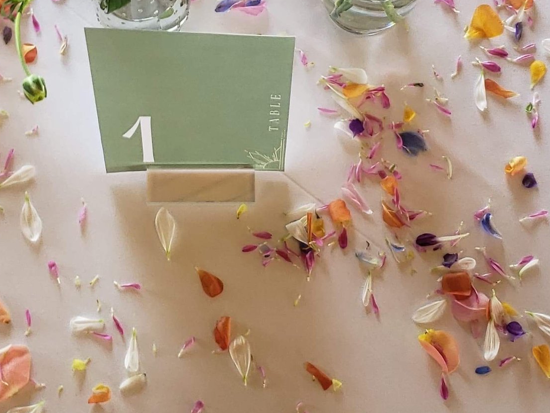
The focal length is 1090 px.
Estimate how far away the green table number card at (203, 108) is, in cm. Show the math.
Edge pixels: (94, 97), (289, 97)
True span ≈ 17.0 cm
Apparent span = 289 - 94 = 195 px
Distance from the camera = focal length · true span / apparent span = 1090 · 17.0 / 195 = 95.0 cm
